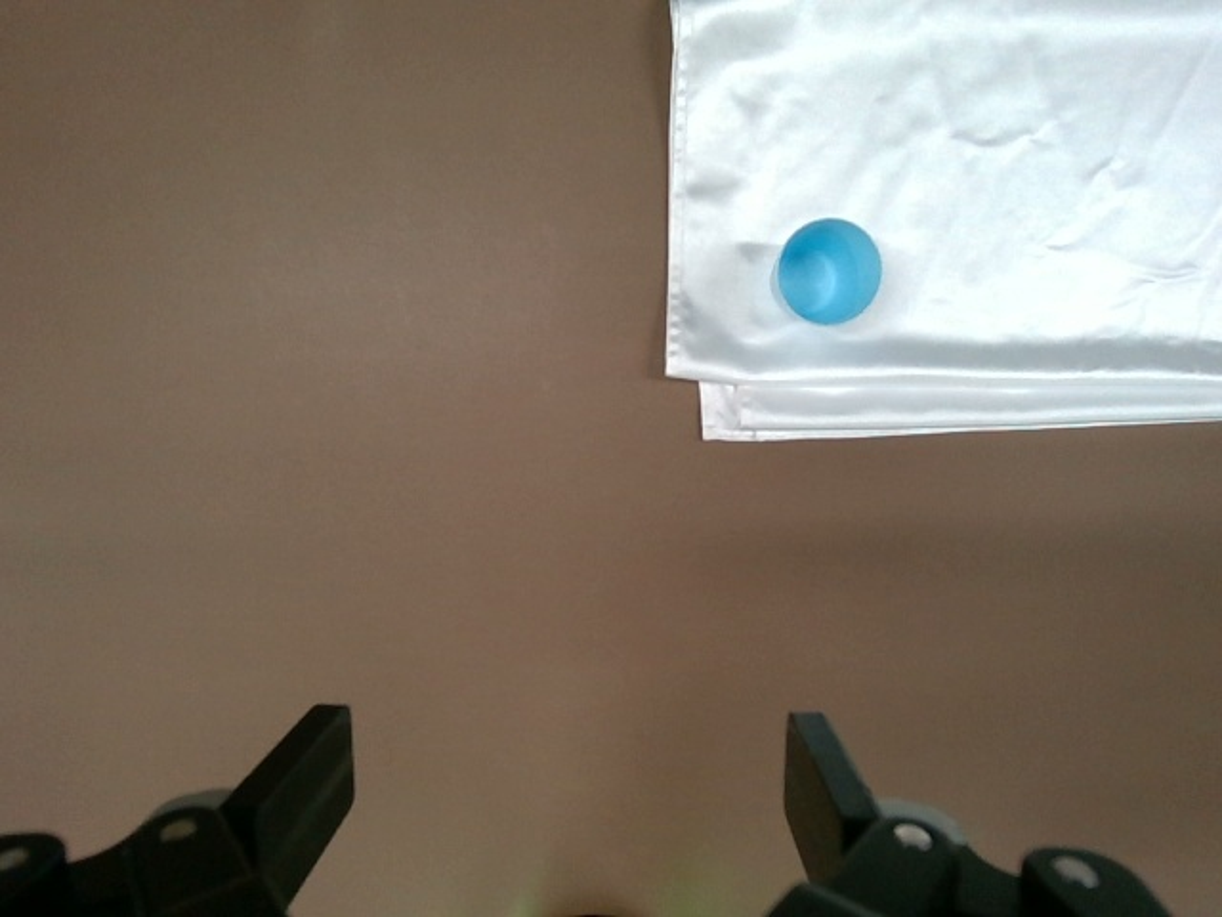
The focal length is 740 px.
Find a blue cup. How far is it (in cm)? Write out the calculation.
Position in the image: (831, 274)
Edge pixels: (776, 272), (881, 272)
Span in pixels = 881 - 776 = 105 px
Actual span ≈ 7.8 cm
Depth = focal length × actual span / span in pixels = 740 × 7.8 / 105 = 55.0 cm
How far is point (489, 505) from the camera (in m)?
0.648
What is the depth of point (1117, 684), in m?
0.656
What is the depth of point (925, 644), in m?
0.656
